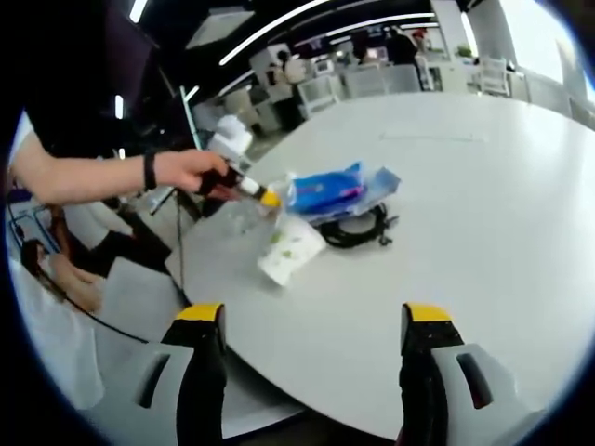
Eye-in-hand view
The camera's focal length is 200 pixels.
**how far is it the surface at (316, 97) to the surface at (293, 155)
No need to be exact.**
roughly 92 in

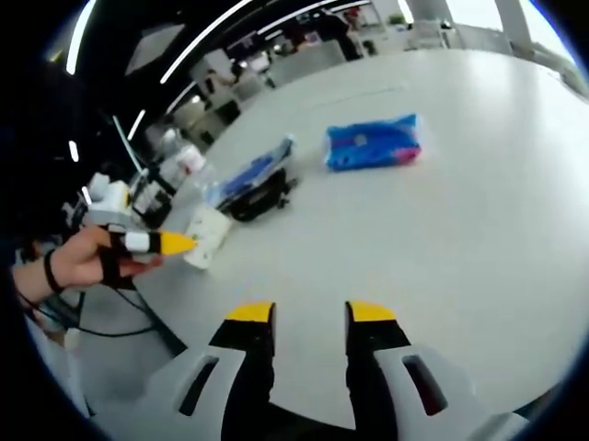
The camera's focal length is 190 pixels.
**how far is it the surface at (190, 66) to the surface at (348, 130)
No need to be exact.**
roughly 183 in

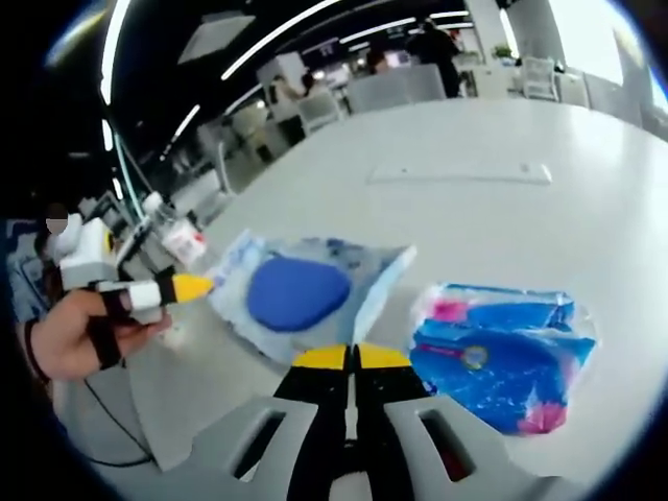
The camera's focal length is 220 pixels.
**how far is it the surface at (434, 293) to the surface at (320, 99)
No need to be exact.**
roughly 106 in

